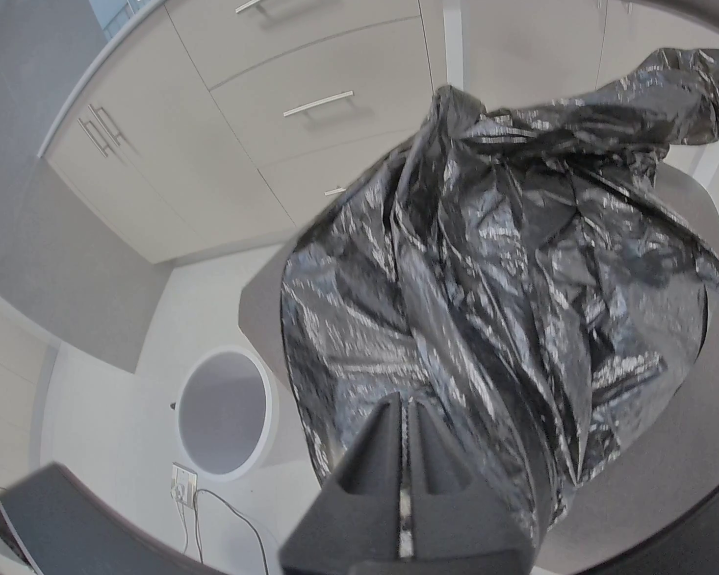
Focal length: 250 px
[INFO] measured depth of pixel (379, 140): 51.0 centimetres.
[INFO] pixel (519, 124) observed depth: 11.6 centimetres.
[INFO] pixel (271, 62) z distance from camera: 36.8 centimetres.
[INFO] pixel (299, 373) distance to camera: 12.2 centimetres.
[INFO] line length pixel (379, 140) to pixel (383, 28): 23.5 centimetres.
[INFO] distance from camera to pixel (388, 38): 32.1 centimetres.
